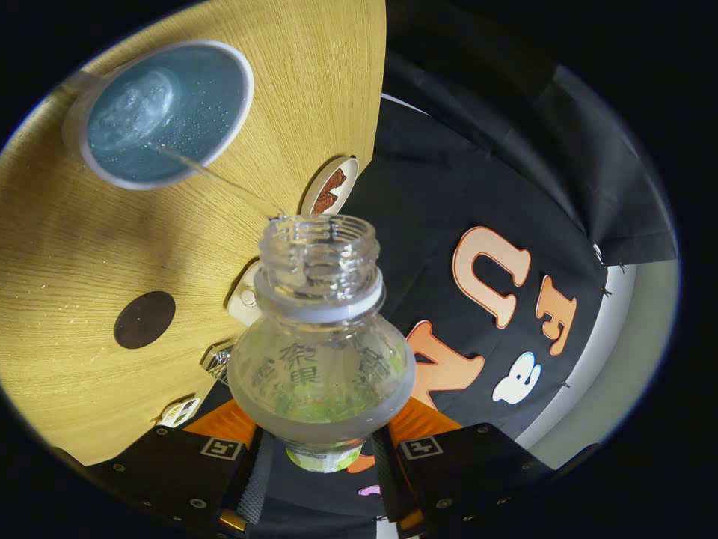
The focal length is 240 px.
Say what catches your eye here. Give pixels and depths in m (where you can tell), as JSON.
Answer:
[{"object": "clear plastic bottle", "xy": [321, 359]}, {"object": "white cup", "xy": [168, 112]}, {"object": "dark round coaster", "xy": [143, 320], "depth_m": 0.193}, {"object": "wooden table", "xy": [56, 314]}]

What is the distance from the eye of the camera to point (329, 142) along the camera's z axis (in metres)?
0.37

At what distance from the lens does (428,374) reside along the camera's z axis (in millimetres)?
588

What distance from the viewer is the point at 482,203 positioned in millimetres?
748

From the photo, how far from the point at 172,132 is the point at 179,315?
0.29m

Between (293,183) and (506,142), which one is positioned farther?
(506,142)

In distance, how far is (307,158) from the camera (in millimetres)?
346

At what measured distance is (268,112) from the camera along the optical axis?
0.19 metres

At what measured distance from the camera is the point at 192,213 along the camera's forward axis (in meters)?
0.19

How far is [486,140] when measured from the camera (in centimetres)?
72.1

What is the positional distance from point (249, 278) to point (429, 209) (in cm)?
58.5

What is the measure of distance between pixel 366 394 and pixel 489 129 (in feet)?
3.26

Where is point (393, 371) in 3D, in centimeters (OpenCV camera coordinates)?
(1.3, 4.2, 8.1)

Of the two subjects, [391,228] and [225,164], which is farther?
[391,228]

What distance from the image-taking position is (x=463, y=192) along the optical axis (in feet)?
2.47

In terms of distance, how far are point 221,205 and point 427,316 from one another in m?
0.57

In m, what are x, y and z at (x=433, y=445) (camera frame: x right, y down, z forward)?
(0.030, 0.071, 0.063)

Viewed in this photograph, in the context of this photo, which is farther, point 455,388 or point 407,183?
point 407,183
